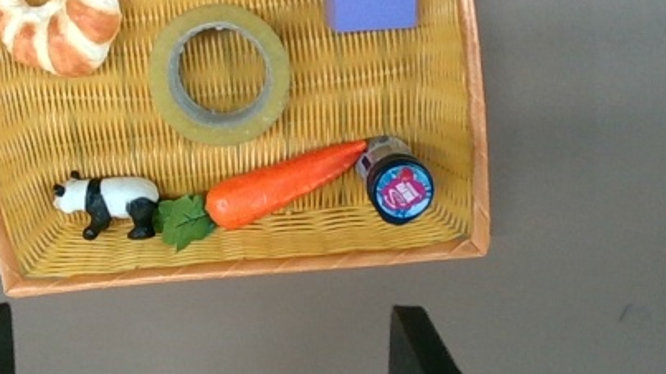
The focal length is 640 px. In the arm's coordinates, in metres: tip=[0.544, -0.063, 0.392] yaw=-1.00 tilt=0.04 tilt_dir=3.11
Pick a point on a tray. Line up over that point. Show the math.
Tray: pixel (237, 268)
Spot straight below the gripper: (239, 127)
Error right in the picture: about -0.004 m
Error up in the picture: about -0.112 m
Picture right, in the arm's axes = (cos(yaw), sin(yaw)) = (cos(-1.00), sin(-1.00)) = (0.540, -0.841)
Picture up, in the arm's axes = (-sin(yaw), cos(yaw)) = (0.841, 0.540)
Move = error right * picture right + error up * picture up = -0.004 * (0.540, -0.841) + (-0.112) * (0.841, 0.540) = (-0.096, -0.057) m
Target = tip + move = (0.544, -0.063) + (-0.096, -0.057) = (0.448, -0.120) m
Length of the move = sqrt((-0.096)^2 + (-0.057)^2) = 0.112 m
Lined up already (within 0.02 m)? 0.112 >= 0.02, so no
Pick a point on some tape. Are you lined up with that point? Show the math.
Tape: pixel (162, 78)
Spot straight below the gripper: (239, 127)
Error right in the picture: about -0.059 m
Error up in the picture: about 0.039 m
Picture right, in the arm's axes = (cos(yaw), sin(yaw)) = (cos(-1.00), sin(-1.00)) = (0.540, -0.841)
Picture up, in the arm's axes = (-sin(yaw), cos(yaw)) = (0.841, 0.540)
Move = error right * picture right + error up * picture up = -0.059 * (0.540, -0.841) + 0.039 * (0.841, 0.540) = (0.001, 0.071) m
Target = tip + move = (0.544, -0.063) + (0.001, 0.071) = (0.545, 0.008) m
Length of the move = sqrt(0.001^2 + 0.071^2) = 0.071 m
Lined up (within 0.02 m)? 0.071 >= 0.02, so no
